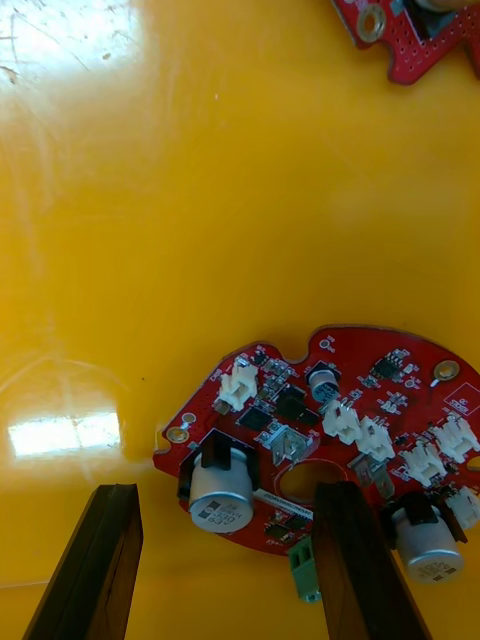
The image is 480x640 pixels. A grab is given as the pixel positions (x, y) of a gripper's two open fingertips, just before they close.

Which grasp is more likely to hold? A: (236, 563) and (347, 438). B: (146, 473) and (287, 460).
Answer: B

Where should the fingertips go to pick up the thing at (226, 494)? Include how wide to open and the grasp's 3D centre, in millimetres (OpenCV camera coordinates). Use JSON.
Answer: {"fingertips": [[138, 475], [300, 479]], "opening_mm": 44, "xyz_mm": [-3, 45, 106]}

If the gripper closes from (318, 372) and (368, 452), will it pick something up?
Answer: No

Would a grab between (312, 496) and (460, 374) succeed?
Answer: Yes

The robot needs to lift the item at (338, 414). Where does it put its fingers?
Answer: [[290, 447], [401, 381]]

